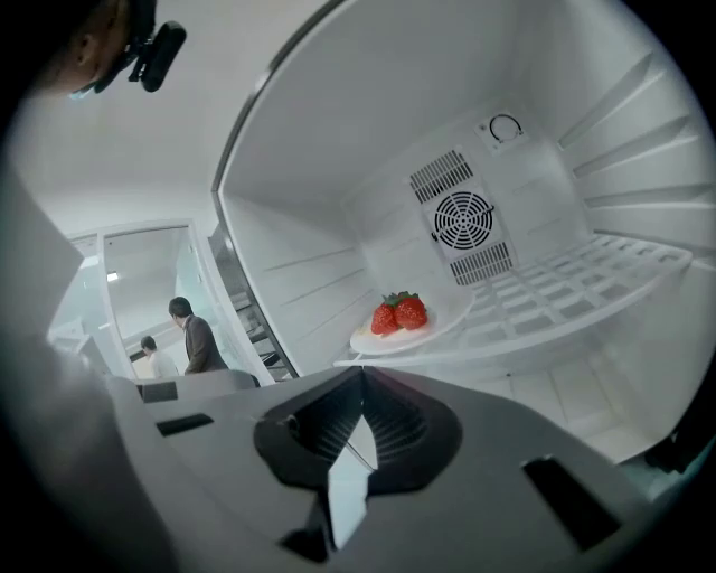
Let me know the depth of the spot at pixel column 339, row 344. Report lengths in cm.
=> Approximately 19.8 cm.
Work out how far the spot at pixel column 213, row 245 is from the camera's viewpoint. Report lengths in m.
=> 1.431 m, roughly.
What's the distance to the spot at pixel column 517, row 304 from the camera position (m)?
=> Depth: 0.115 m.
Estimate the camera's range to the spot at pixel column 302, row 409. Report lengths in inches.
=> About 2.1 in.
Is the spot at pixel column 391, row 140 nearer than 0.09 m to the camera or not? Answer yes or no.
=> no
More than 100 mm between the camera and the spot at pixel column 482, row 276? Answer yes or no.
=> yes
